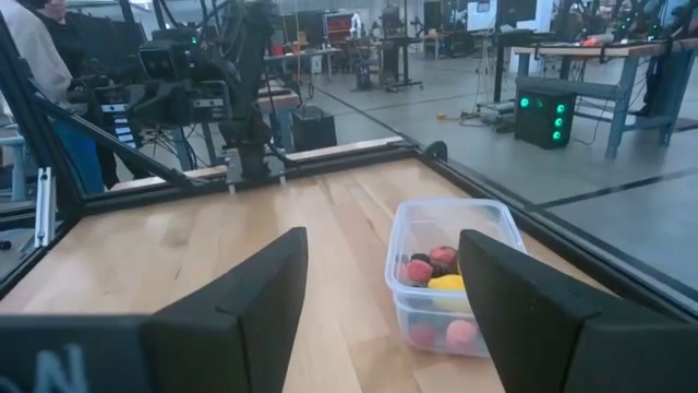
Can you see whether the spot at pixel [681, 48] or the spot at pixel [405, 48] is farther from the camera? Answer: the spot at pixel [405, 48]
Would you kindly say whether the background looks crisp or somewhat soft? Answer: Somewhat soft
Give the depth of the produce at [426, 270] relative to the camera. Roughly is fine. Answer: approx. 0.4 metres
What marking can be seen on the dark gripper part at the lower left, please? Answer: Pale lettering, including an N
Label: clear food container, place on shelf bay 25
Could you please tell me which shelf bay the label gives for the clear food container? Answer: Shelf bay 25
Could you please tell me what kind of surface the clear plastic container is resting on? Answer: A light wooden tabletop
